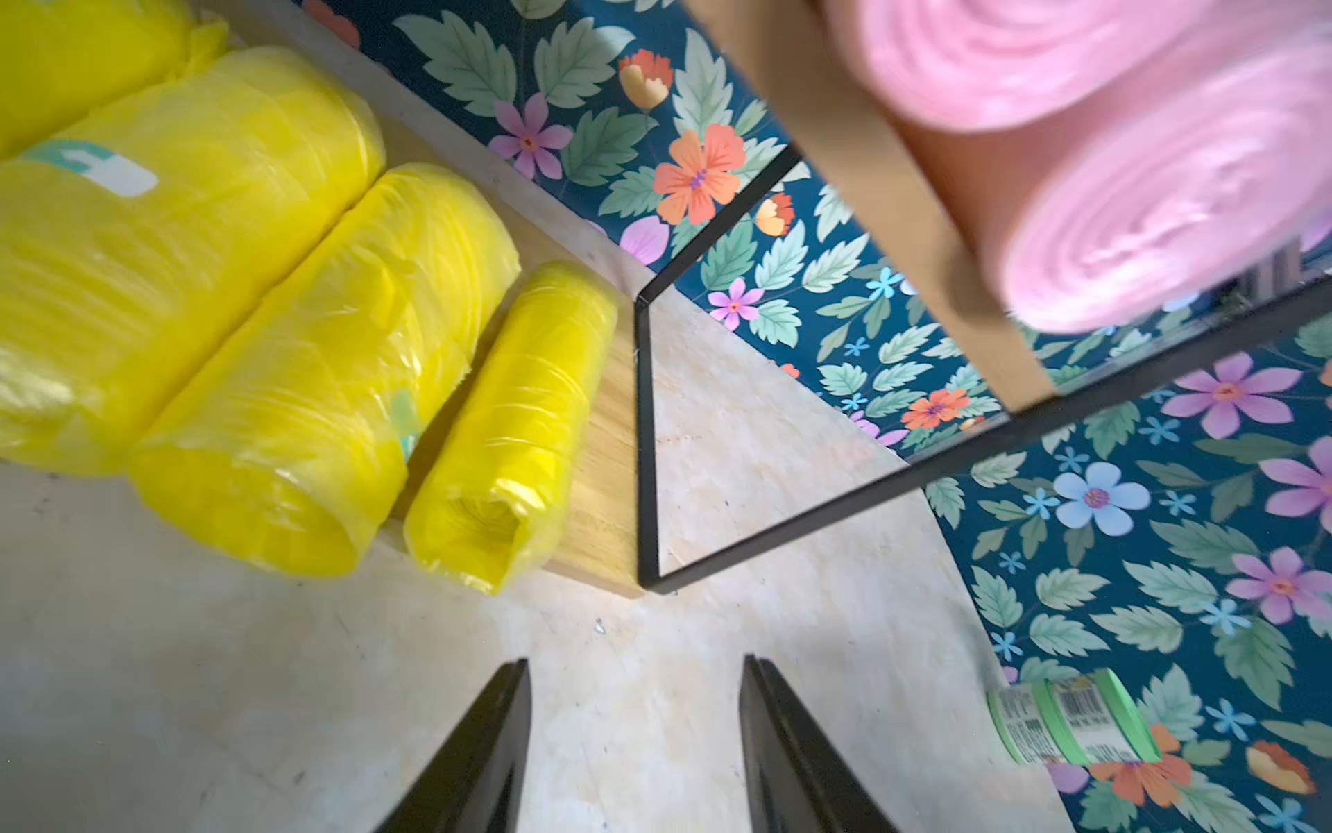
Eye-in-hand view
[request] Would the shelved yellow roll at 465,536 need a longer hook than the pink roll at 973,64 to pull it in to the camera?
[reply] yes
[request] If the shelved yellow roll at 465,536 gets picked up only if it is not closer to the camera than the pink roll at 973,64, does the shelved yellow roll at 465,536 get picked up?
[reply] yes
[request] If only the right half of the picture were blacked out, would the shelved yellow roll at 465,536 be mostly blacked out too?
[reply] no
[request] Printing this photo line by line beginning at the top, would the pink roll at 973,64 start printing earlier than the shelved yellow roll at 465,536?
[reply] yes
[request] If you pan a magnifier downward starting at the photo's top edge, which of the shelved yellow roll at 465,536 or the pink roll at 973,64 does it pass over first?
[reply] the pink roll
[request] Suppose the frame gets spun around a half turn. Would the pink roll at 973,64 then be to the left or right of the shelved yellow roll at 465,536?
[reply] left
